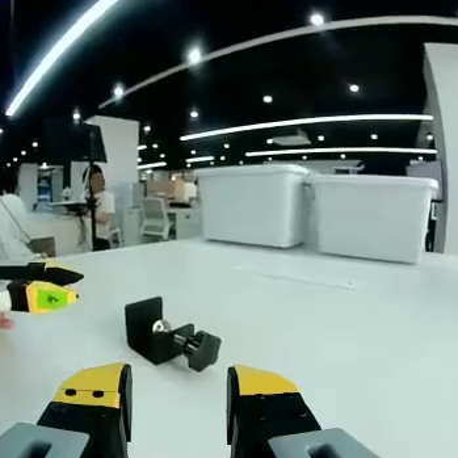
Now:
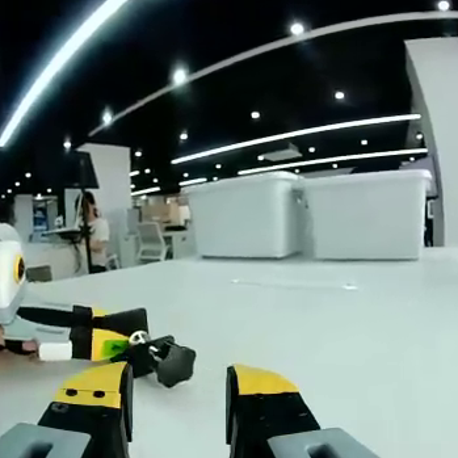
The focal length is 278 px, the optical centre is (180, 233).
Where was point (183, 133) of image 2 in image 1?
[193, 111]
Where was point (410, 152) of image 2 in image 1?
[419, 152]
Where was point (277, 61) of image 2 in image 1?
[295, 47]
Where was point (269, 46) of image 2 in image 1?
[289, 33]
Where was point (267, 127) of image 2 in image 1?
[277, 112]
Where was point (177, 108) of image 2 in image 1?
[190, 86]
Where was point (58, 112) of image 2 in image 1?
[68, 84]
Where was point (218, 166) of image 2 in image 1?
[226, 145]
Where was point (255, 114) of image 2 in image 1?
[267, 98]
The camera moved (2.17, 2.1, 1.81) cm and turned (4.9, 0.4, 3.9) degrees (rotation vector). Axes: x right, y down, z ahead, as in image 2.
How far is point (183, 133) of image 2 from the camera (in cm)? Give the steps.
Same point in image 1: (193, 111)
Lens distortion: too large to triangulate
Depth ≈ 515.6 cm
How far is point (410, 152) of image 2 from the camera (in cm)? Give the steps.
Same point in image 1: (419, 152)
Lens distortion: too large to triangulate
Depth ≈ 394.9 cm
